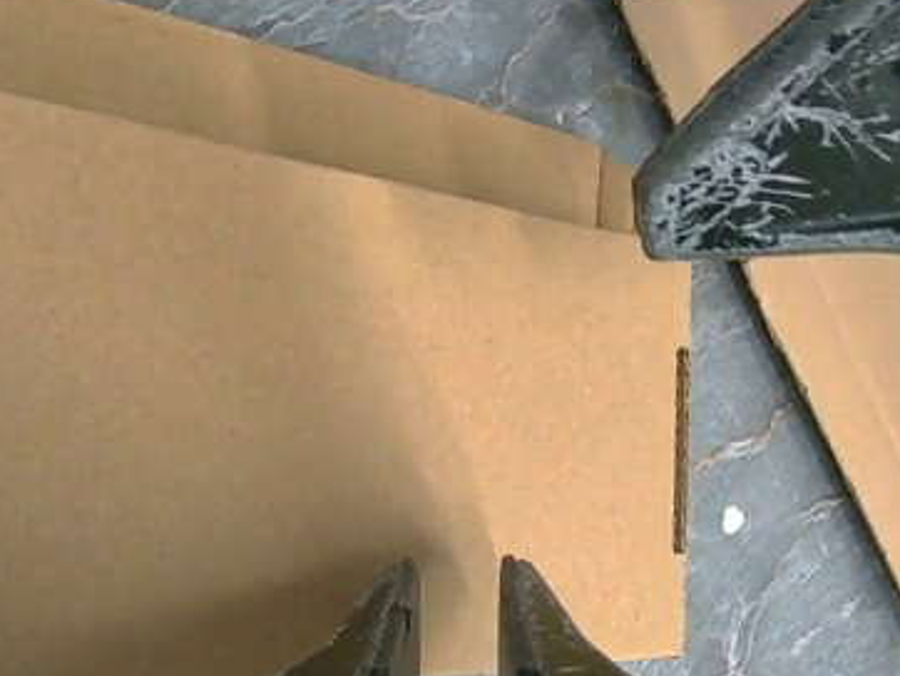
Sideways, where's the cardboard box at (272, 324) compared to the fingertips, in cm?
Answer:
Maybe 2.6 centimeters to the left.
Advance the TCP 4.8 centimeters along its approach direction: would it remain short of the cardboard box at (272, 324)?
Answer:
no
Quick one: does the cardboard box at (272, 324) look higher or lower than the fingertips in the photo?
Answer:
The cardboard box at (272, 324) is higher in the photo.
